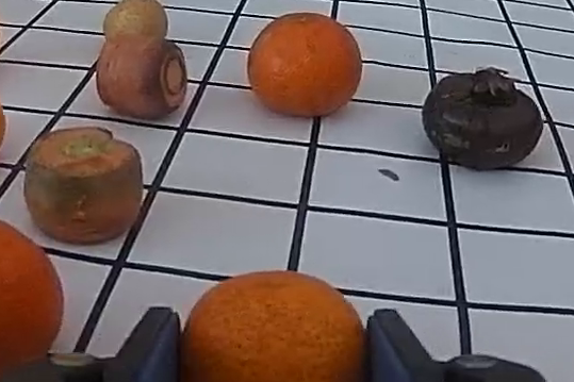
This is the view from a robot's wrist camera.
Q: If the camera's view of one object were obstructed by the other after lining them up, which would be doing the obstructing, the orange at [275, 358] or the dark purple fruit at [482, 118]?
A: the orange
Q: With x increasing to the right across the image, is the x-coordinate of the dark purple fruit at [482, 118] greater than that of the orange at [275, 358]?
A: yes
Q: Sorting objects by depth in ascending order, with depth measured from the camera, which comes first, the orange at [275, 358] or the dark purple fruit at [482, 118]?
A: the orange
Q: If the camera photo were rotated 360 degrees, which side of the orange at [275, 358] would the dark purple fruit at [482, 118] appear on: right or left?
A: right
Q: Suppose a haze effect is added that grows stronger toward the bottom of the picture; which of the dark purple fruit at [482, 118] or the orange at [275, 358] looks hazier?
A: the orange
